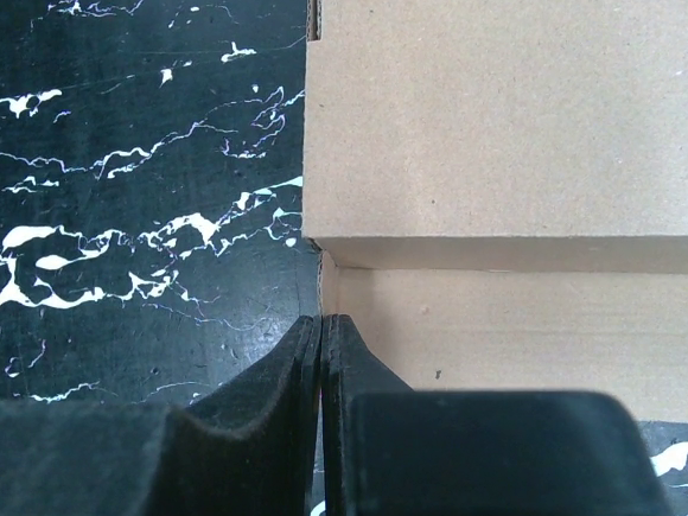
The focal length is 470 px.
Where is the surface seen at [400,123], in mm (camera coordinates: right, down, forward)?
(16, -39, 136)

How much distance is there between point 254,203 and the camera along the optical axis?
20.4 centimetres

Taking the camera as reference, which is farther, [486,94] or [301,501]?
[486,94]

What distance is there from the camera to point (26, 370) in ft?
0.672

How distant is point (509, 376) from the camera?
0.177m

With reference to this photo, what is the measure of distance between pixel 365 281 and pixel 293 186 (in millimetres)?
54

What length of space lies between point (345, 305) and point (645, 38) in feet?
0.421

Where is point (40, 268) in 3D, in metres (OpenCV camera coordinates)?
(-0.137, 0.005, 0.211)

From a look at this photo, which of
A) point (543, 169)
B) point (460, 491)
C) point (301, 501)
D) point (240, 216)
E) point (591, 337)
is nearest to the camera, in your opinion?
point (460, 491)

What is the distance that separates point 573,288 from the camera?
17.3 centimetres

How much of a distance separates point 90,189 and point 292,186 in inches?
3.69

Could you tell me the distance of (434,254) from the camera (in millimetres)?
153

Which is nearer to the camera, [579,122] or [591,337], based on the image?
[579,122]

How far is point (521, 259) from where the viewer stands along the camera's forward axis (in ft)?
0.506

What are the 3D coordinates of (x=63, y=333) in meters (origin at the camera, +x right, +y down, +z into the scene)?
(-0.125, 0.034, 0.205)

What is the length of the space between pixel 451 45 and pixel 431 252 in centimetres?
6.2

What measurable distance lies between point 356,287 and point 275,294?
0.037m

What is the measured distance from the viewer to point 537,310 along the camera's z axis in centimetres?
17.6

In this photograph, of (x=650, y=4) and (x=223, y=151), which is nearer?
(x=650, y=4)

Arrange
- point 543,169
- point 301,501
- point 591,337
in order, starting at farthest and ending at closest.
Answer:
point 591,337
point 543,169
point 301,501

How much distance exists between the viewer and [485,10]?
0.453 ft

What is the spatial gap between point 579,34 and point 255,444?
5.74 inches

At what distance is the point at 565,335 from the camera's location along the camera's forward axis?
175mm
